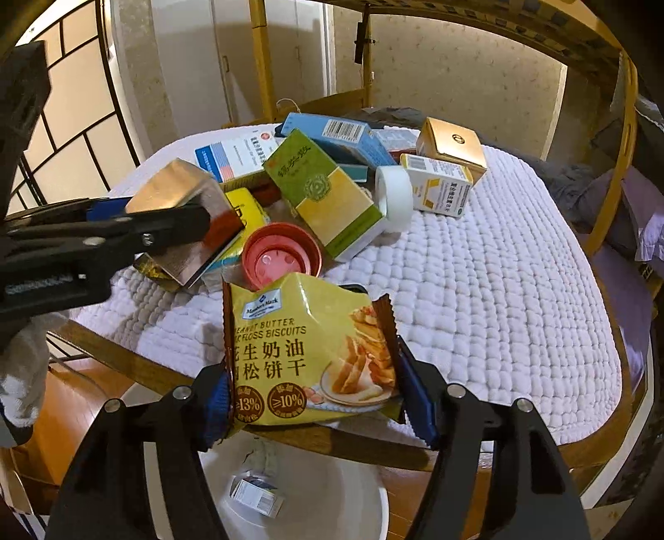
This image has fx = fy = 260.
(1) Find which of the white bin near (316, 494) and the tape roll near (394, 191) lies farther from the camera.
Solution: the white bin
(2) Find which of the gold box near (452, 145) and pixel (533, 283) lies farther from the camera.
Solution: the gold box near (452, 145)
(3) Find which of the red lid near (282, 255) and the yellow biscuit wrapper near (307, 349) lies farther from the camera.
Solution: the red lid
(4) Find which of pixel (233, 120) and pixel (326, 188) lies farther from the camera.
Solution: pixel (233, 120)
